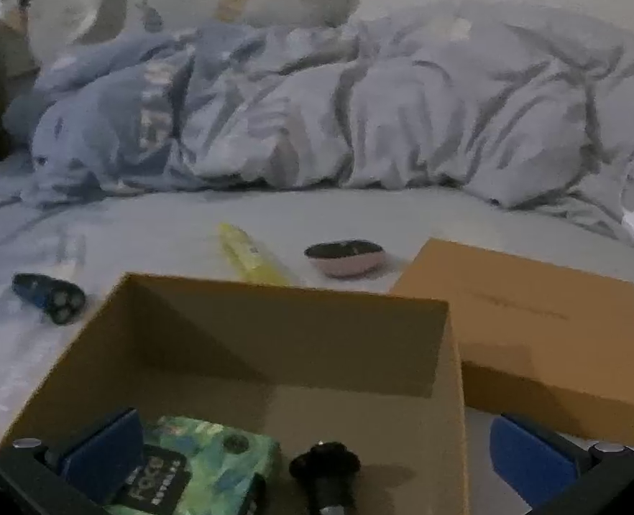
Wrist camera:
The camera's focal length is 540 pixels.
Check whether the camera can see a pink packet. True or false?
False
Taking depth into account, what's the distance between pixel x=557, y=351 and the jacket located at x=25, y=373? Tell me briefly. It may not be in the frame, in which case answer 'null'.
null
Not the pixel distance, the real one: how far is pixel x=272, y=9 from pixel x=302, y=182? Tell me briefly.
The actual distance between pixel x=272, y=9 and pixel x=302, y=182 is close to 27.0 inches.
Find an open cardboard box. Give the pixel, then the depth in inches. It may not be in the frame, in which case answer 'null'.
x=456, y=378, 14.7 inches
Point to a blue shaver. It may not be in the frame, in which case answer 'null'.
x=49, y=298
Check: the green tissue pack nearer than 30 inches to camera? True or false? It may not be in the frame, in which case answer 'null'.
True
